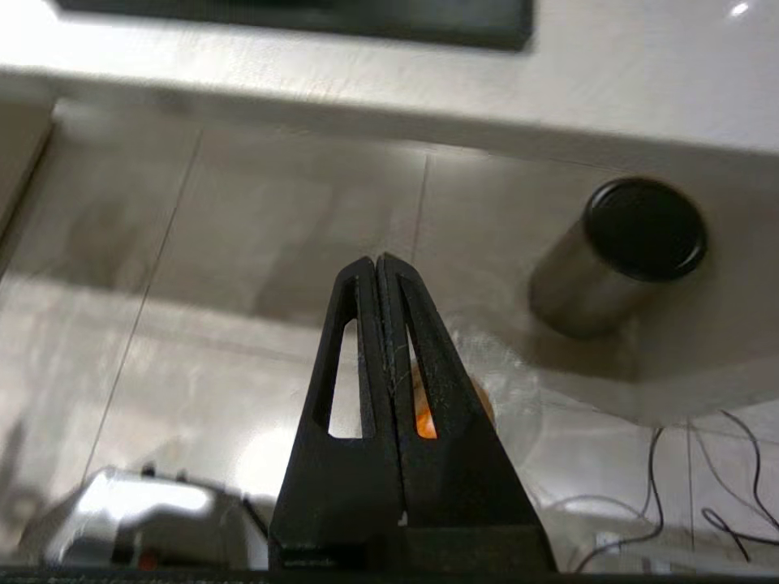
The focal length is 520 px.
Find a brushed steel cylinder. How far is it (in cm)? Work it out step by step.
Location: (577, 299)
Edges: (531, 312), (689, 199)
Span in pixels = sqrt((689 - 531)**2 + (312 - 199)**2) = 194 px
True span ~ 37.0 cm
Depth = focal length * true span / span in pixels = 520 * 37.0 / 194 = 99.2 cm
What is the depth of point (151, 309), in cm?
122.1
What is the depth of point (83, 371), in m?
1.173
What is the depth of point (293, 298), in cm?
121.1
